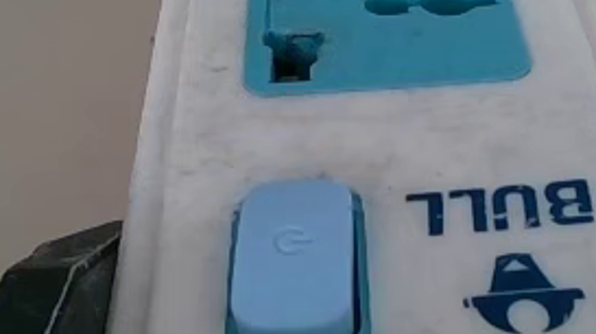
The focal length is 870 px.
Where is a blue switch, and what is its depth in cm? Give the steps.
Location: (298, 245)
Endpoints: (232, 271), (363, 271)
Span in the image = 363 − 232 = 131 px
Actual span ≈ 1.2 cm
Depth = focal length × actual span ÷ span in the image = 870 × 1.2 ÷ 131 = 8.0 cm
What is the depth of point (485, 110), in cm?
9.2
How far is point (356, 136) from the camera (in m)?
0.089
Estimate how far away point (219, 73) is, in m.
0.099
